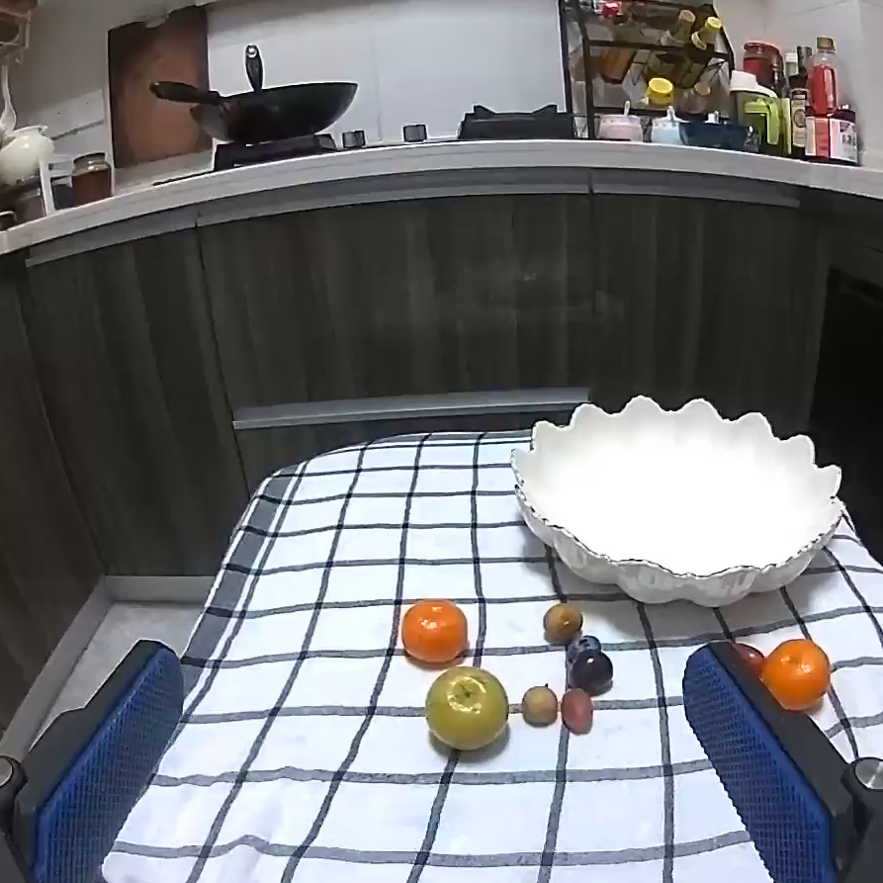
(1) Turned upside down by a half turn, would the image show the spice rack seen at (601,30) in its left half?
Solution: Yes
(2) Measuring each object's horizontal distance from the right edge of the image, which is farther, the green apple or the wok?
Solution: The wok
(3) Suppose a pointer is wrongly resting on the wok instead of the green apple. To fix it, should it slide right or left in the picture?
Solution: Right
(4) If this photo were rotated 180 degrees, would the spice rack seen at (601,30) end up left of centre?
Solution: Yes
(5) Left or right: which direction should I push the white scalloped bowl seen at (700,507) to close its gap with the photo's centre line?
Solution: Left
